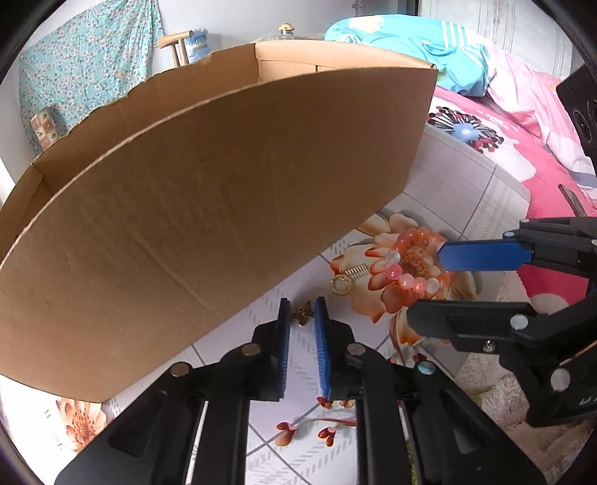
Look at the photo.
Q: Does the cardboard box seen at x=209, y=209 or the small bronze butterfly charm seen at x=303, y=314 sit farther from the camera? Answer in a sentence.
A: The more distant is the small bronze butterfly charm.
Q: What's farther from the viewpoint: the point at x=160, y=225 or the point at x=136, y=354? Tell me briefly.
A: Probably the point at x=136, y=354.
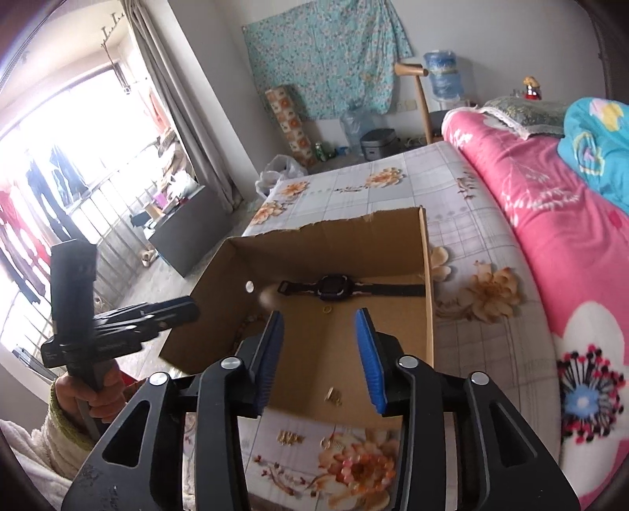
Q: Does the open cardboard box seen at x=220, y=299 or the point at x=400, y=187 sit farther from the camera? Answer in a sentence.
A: The more distant is the point at x=400, y=187.
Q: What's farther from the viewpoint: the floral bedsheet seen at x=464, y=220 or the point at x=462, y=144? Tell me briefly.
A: Probably the point at x=462, y=144.
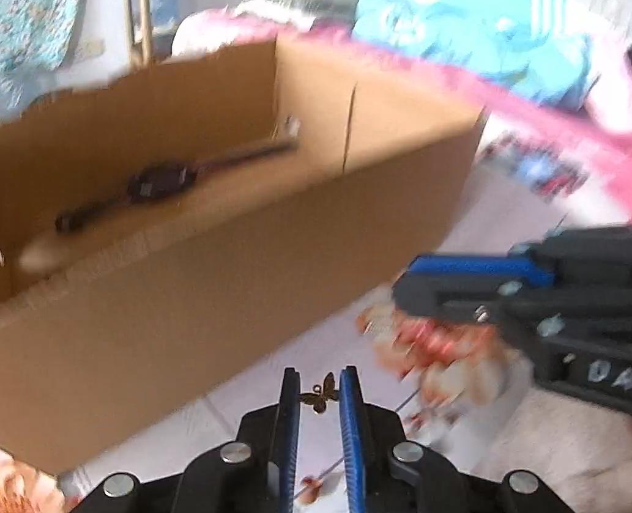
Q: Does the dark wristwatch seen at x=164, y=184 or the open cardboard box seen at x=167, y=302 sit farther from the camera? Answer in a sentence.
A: The more distant is the dark wristwatch.
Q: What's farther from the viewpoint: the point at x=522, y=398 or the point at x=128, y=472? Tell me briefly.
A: Probably the point at x=522, y=398.
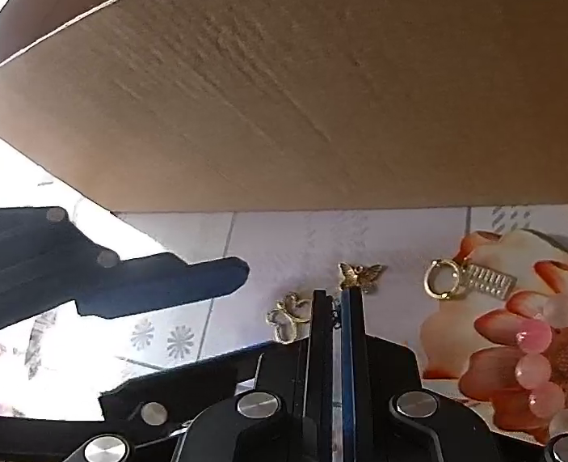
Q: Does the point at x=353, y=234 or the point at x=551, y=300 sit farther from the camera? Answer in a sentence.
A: The more distant is the point at x=353, y=234.
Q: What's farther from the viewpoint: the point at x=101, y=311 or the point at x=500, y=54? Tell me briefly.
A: Probably the point at x=101, y=311.
